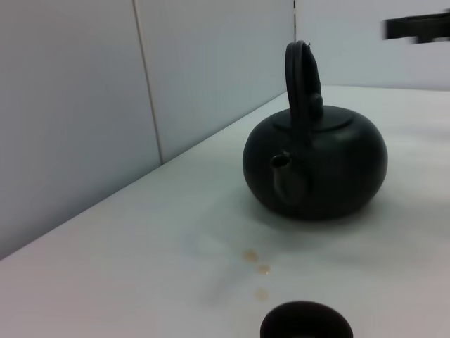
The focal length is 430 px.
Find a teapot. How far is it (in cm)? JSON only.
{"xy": [317, 165], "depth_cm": 34.5}
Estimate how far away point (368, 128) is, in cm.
36.8
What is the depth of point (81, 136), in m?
0.460
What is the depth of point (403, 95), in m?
0.716
